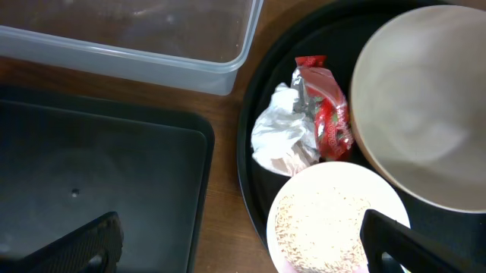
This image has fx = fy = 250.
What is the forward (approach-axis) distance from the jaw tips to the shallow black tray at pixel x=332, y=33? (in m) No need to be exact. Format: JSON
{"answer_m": 0.25}
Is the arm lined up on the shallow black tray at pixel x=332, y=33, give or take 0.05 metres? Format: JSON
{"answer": false}
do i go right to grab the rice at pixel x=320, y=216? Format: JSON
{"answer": true}
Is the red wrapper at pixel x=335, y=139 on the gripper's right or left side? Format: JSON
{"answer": "right"}
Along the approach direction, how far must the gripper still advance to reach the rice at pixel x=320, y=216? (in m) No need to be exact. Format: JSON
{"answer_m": 0.10}
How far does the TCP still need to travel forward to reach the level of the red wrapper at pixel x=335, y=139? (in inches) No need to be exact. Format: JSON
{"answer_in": 6}
